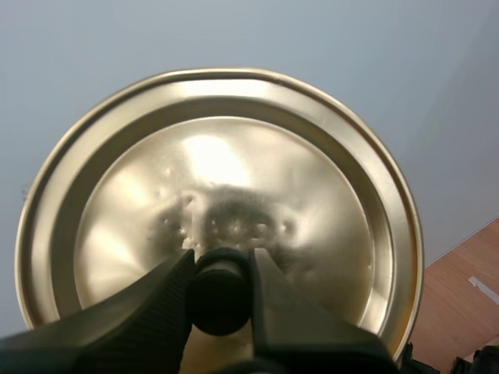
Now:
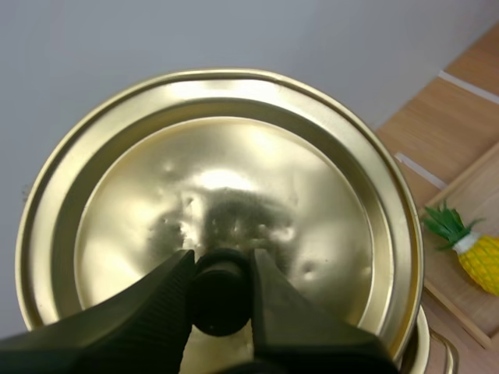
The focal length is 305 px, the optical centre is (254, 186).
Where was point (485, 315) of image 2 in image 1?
out of view
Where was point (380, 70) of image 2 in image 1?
[450, 205]
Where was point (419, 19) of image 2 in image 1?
[483, 169]
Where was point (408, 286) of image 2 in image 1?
moved
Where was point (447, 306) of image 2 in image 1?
out of view
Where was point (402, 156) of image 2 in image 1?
[476, 280]
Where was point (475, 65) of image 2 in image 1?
out of view
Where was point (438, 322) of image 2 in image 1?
out of view
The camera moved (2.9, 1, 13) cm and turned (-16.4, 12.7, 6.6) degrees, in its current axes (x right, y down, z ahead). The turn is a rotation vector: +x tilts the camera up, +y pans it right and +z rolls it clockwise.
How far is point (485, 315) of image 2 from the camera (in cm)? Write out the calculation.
Match in image 1: out of view, so can't triangulate
Depth ≈ 35.8 cm
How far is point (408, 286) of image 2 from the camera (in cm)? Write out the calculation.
Match in image 1: it moved, so can't triangulate
Depth ≈ 13.0 cm
